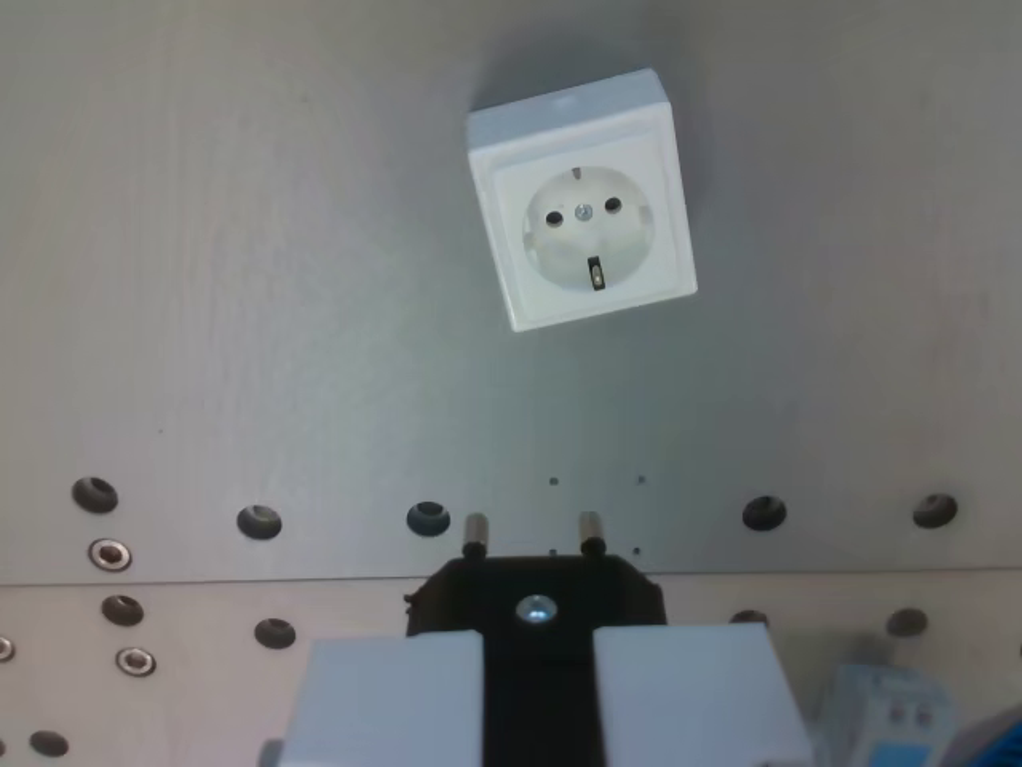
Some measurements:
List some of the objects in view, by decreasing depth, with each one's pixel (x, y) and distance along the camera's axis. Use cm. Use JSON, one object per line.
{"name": "white plastic terminal block", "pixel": [869, 716], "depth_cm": 41.0}
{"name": "white power socket", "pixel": [580, 194], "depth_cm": 30.4}

